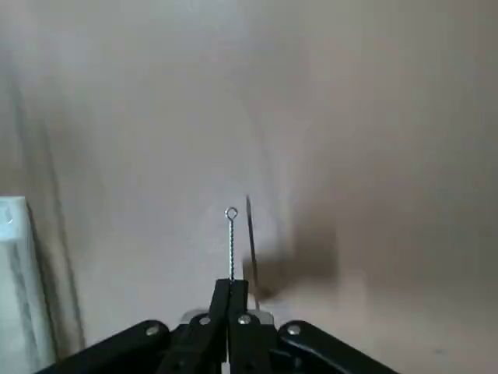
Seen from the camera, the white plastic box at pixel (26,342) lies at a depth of 26.3 centimeters.
